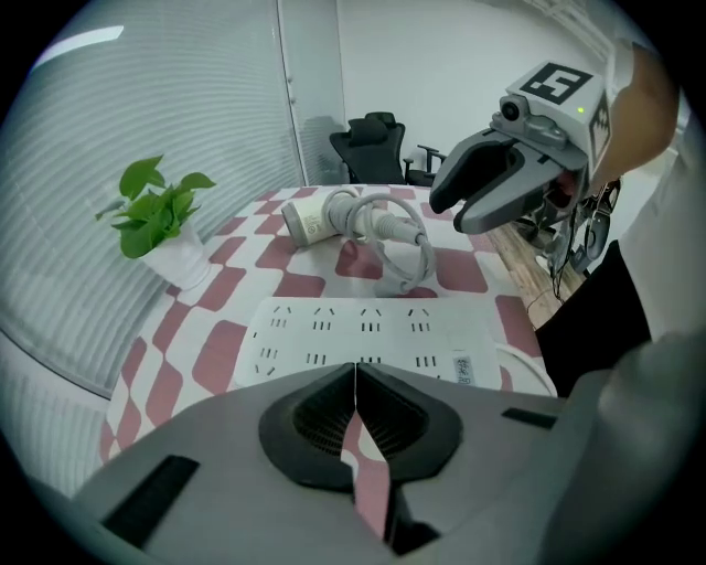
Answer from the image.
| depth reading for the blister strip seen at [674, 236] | Blister strip not found |
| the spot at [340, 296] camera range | 7.8in |
